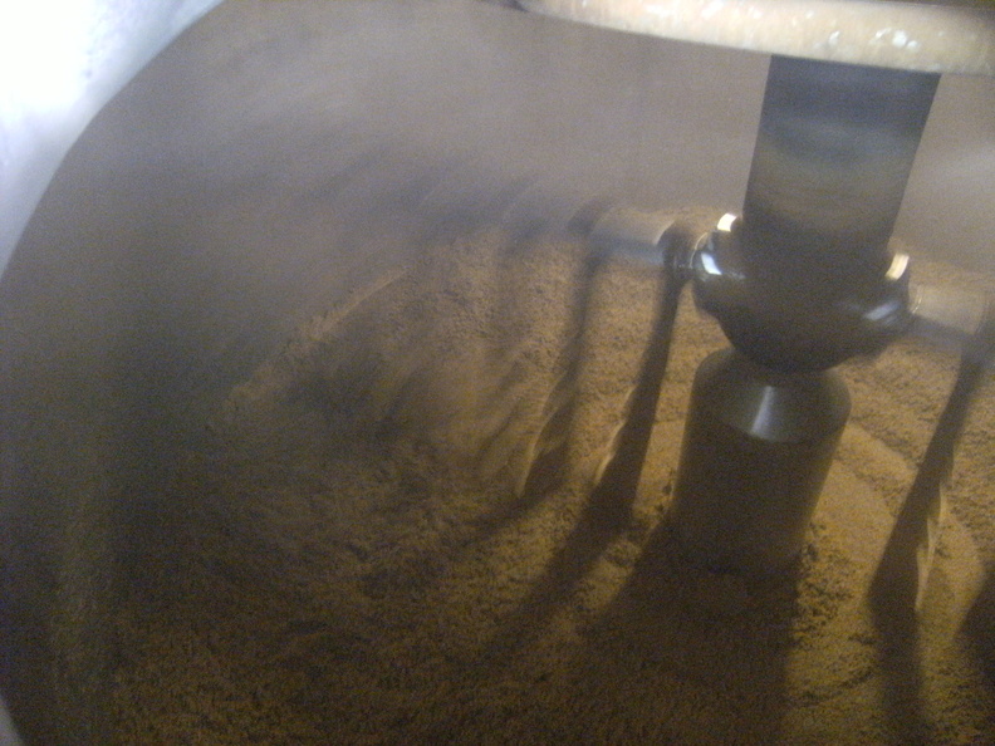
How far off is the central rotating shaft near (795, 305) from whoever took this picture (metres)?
0.783 metres
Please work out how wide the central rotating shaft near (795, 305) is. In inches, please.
6.1 inches
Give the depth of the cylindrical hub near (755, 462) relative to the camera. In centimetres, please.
88.2 centimetres
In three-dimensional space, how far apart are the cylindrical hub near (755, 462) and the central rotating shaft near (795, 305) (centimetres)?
15.7 centimetres
